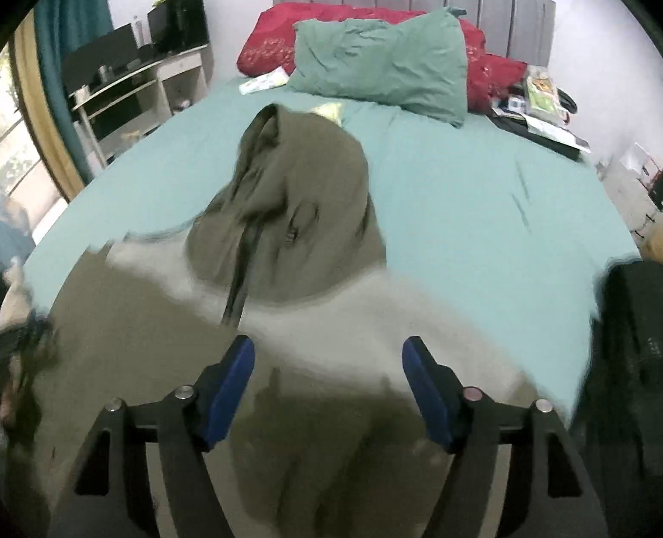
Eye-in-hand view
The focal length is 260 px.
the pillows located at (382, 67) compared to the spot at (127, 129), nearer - the pillows located at (382, 67)
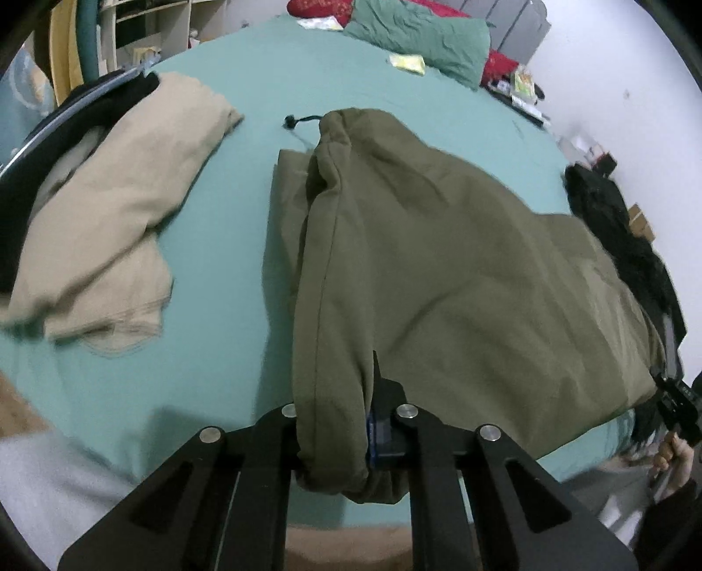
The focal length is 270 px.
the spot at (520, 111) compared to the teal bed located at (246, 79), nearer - the teal bed located at (246, 79)
